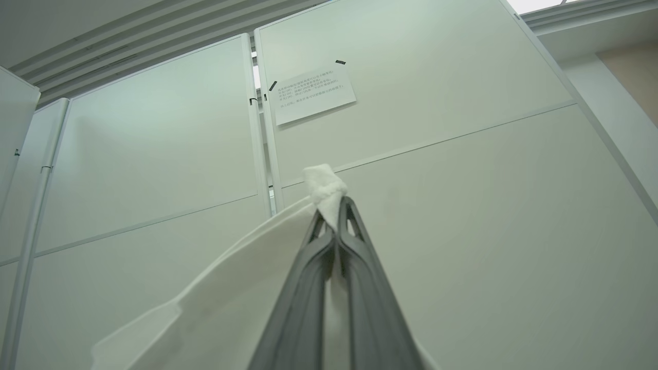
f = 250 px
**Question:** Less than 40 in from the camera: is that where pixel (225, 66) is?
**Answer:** Yes

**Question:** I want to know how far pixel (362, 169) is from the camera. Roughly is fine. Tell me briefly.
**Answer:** 22 in from the camera.

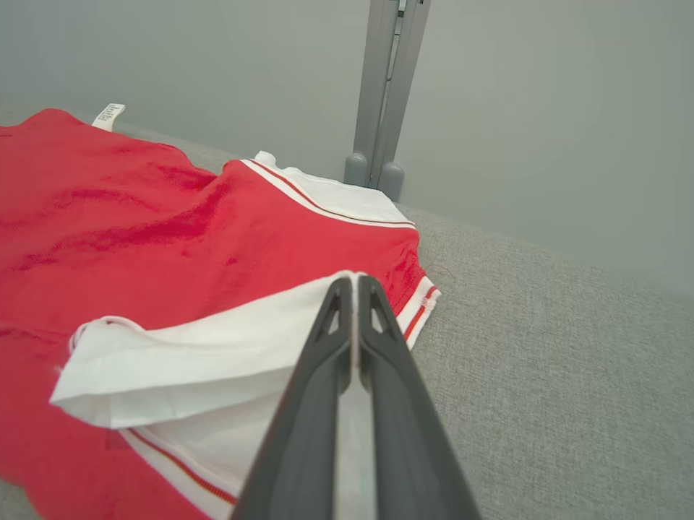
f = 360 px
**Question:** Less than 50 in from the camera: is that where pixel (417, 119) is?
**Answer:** Yes

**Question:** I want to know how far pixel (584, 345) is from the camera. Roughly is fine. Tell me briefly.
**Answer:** 9 in from the camera.

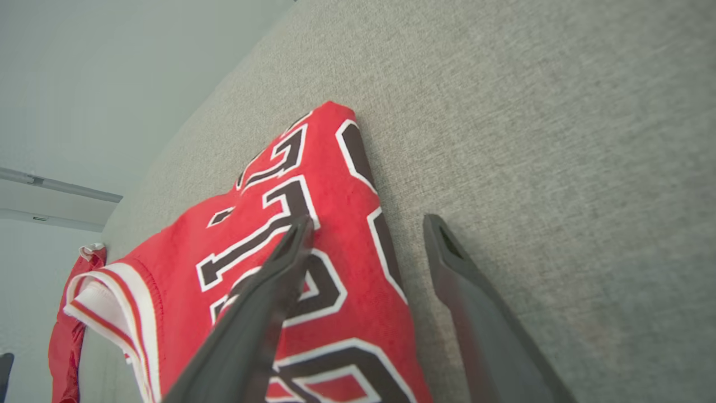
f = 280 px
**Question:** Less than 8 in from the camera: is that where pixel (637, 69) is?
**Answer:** Yes

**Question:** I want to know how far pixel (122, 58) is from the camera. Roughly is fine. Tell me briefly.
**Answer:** 22 in from the camera.

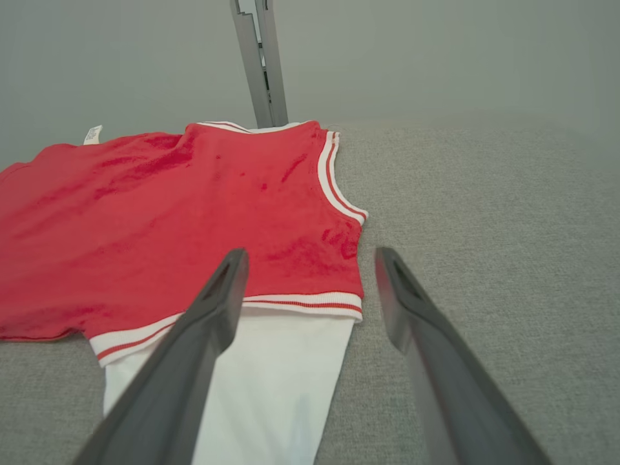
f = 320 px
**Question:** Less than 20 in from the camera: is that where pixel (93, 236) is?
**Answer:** Yes

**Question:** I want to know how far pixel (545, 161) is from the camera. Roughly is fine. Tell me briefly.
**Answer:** 12 in from the camera.

